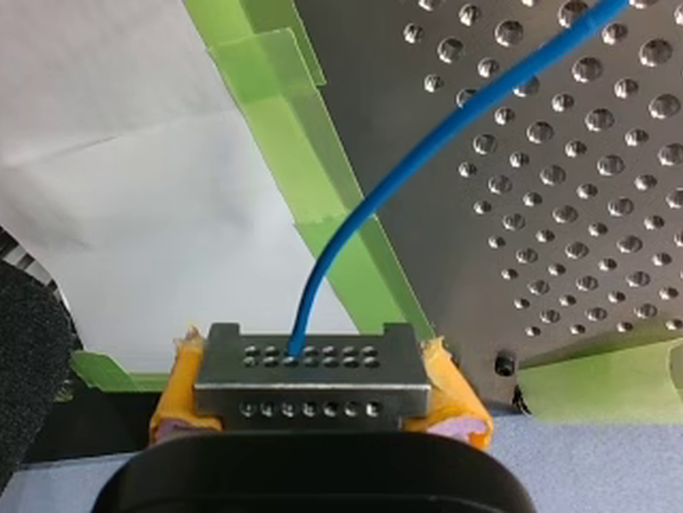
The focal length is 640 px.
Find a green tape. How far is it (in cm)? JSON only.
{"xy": [602, 387], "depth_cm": 31.3}
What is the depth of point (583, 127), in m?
0.229
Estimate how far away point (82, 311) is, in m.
0.493
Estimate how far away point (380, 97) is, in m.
0.247
